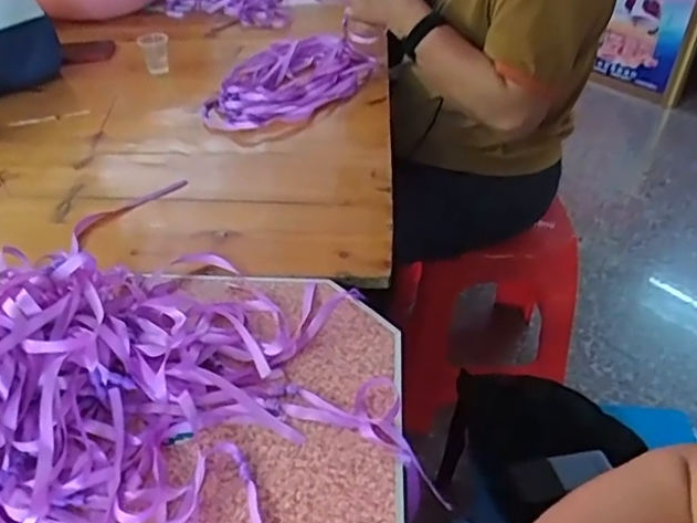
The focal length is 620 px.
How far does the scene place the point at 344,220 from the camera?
0.689 metres

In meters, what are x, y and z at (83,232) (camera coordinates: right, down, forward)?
(-0.300, -0.033, 0.680)

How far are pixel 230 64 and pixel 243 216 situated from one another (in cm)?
50.2

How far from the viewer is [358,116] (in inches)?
35.47

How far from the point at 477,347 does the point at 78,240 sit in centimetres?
106.8

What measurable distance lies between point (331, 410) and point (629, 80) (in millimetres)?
2038

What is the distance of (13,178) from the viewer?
77.0 cm

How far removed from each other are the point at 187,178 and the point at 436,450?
82.2 centimetres

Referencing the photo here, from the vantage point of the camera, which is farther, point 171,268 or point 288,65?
point 288,65

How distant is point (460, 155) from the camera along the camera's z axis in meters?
1.018

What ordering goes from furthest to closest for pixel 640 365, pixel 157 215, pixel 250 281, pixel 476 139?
1. pixel 640 365
2. pixel 476 139
3. pixel 157 215
4. pixel 250 281

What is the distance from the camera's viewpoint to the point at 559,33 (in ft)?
3.059

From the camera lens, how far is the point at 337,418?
0.490 metres

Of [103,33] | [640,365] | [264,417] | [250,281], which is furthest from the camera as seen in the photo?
[640,365]

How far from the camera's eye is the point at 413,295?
116.6 centimetres

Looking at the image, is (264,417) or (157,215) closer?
(264,417)

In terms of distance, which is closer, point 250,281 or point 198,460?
point 198,460

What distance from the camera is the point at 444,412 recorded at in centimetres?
128.9

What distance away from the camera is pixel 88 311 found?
0.504 m

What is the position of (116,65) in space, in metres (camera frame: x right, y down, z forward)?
(-0.414, -0.350, 1.084)

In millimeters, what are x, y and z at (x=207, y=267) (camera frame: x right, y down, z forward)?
(-147, 6, 635)

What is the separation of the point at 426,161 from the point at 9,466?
801mm

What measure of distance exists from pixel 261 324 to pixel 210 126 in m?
0.413
